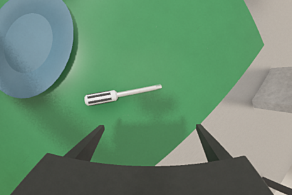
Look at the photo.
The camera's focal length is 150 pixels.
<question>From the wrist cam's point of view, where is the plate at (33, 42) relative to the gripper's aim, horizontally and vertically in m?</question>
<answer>Left: 0.191 meters, up: 0.101 meters.</answer>
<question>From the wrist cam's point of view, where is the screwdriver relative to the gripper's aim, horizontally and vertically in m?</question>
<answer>Left: 0.057 meters, up: 0.012 meters.</answer>
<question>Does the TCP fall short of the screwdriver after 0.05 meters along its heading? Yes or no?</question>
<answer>Yes.</answer>
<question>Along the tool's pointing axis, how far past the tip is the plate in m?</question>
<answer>~0.051 meters.</answer>
